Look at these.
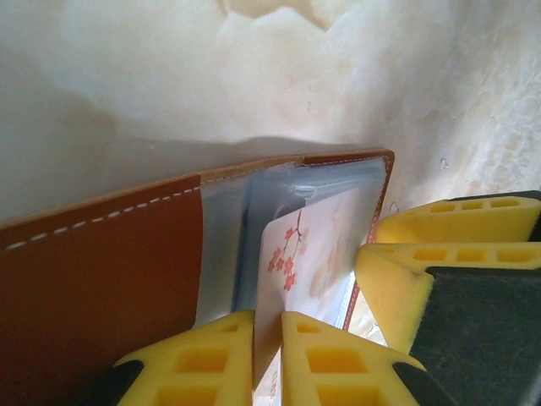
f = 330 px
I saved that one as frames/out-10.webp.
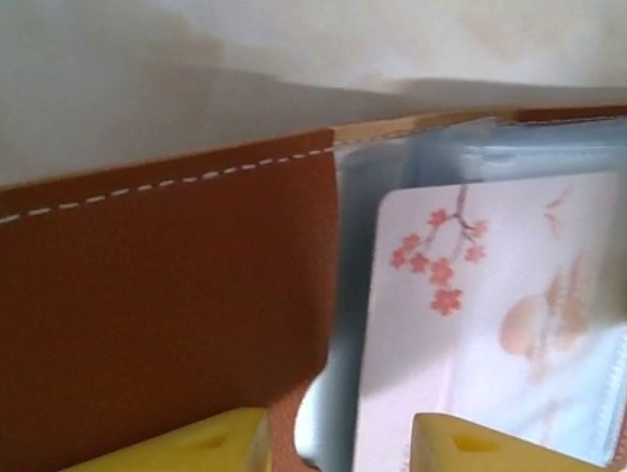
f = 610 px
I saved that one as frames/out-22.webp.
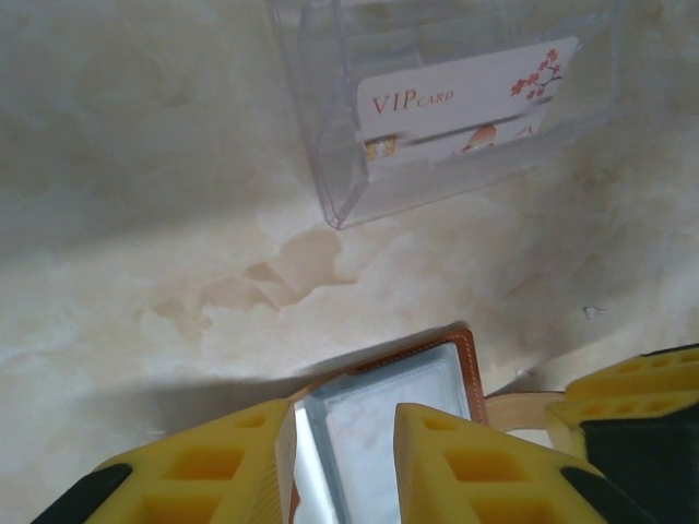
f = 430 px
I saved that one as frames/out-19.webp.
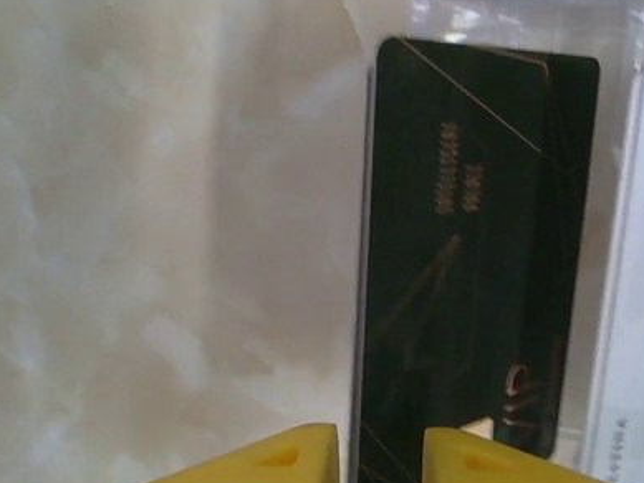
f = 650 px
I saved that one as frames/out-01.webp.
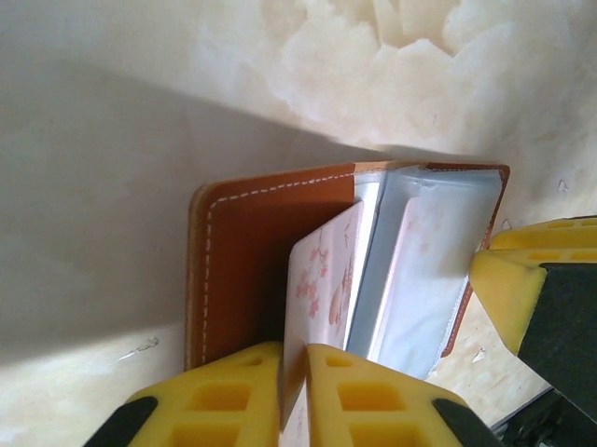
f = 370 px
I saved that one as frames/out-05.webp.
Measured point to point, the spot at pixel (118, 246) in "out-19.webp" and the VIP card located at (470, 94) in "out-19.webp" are 13 centimetres apart.
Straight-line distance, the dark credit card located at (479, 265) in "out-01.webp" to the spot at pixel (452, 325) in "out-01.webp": 1 centimetre.
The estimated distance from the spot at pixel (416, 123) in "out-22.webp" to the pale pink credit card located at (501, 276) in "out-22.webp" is 3 centimetres.
